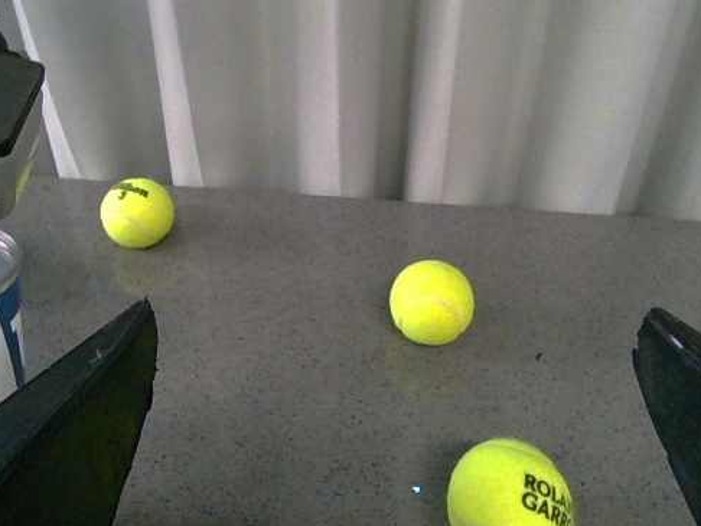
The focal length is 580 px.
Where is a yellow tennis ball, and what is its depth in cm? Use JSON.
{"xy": [506, 486], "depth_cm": 29.6}
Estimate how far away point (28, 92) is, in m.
0.198
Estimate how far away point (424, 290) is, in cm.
44.4
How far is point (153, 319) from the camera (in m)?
0.100
